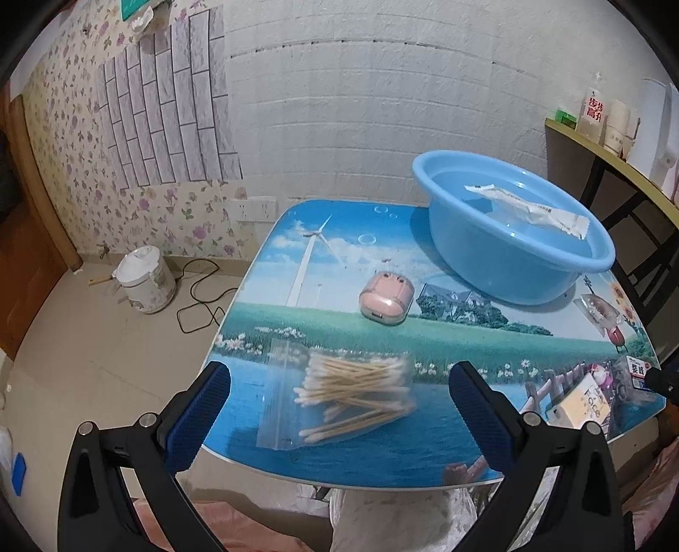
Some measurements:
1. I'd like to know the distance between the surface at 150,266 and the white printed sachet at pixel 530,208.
The 3D distance between the surface at 150,266 and the white printed sachet at pixel 530,208 comes to 43.6 in.
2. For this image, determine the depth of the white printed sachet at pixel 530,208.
The distance between the lens and the white printed sachet at pixel 530,208 is 8.1 in.
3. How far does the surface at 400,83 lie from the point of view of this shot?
Measured from the camera, the surface at 400,83 is 19.1 in away.
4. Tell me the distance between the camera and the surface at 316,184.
The z-distance from the camera to the surface at 316,184 is 28.9 in.
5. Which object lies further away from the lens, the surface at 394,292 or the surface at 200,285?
Between the surface at 394,292 and the surface at 200,285, the greater distance from the camera belongs to the surface at 200,285.
